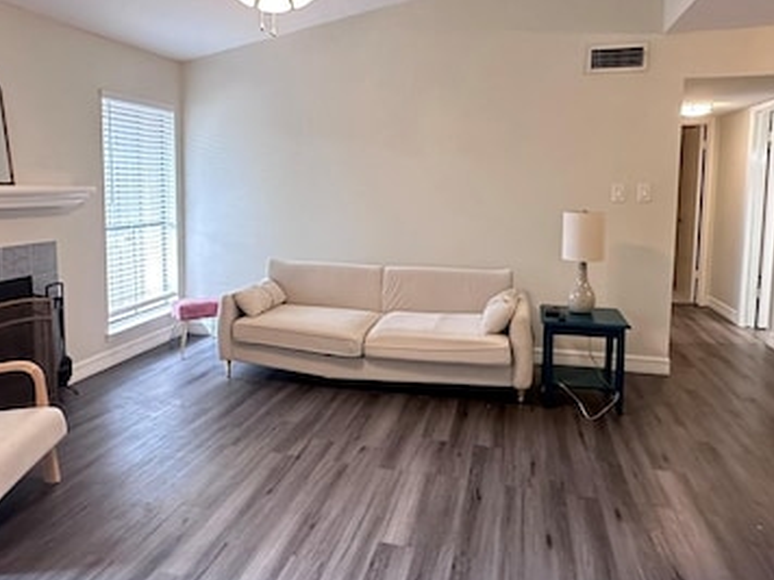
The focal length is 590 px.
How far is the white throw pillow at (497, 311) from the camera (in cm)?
383.8
